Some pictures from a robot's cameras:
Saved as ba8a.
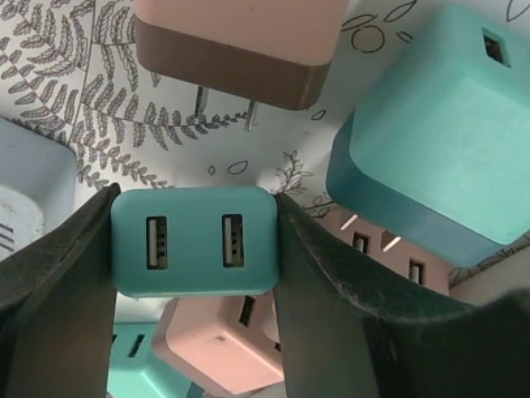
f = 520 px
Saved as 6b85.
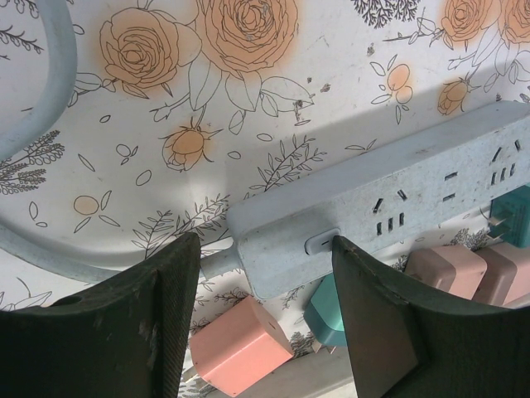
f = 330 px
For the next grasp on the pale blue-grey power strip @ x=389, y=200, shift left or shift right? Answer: right
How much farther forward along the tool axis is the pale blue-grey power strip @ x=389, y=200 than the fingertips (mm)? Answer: 15 millimetres
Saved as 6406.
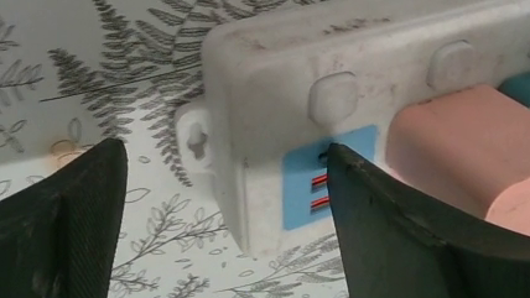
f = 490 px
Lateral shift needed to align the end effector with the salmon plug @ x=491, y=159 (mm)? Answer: right: 71 millimetres
